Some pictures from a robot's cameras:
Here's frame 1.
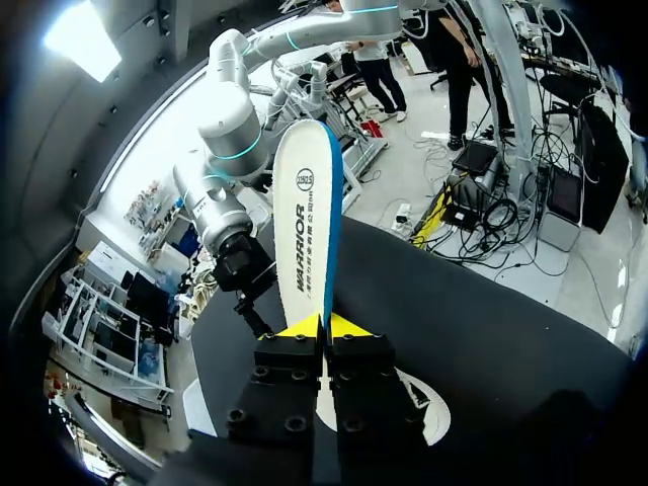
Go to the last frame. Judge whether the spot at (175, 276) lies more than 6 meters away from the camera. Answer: no
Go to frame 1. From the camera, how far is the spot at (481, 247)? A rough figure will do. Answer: 0.9 meters
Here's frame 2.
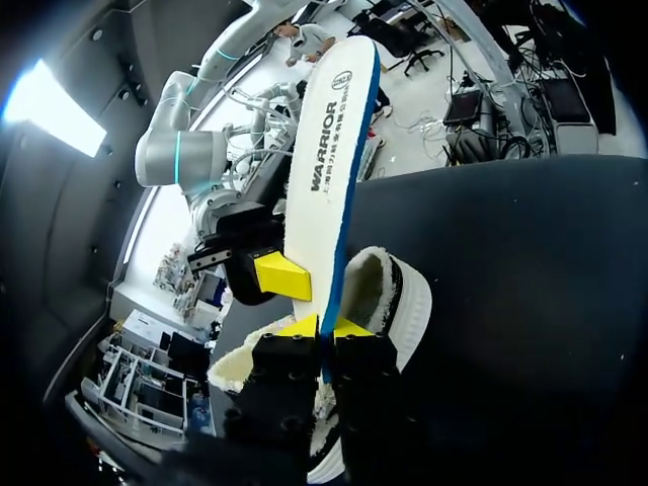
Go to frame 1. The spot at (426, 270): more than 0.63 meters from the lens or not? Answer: no
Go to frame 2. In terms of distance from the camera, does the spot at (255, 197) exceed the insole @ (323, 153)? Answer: yes
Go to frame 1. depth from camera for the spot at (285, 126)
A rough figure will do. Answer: 1.6 meters
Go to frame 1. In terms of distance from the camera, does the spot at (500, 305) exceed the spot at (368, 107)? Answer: no
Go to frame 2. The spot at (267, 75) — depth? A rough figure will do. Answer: 4.1 meters
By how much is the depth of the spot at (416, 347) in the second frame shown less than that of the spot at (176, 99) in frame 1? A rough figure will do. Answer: 2.7 meters
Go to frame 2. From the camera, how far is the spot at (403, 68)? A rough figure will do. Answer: 2.5 meters
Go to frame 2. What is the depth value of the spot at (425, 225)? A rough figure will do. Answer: 0.2 meters
